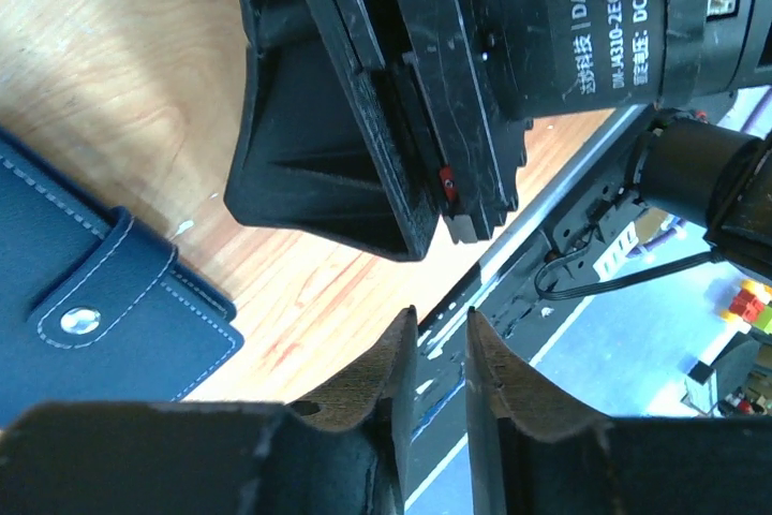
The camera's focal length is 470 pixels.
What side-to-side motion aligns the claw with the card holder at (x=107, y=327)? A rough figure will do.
11 cm to the left

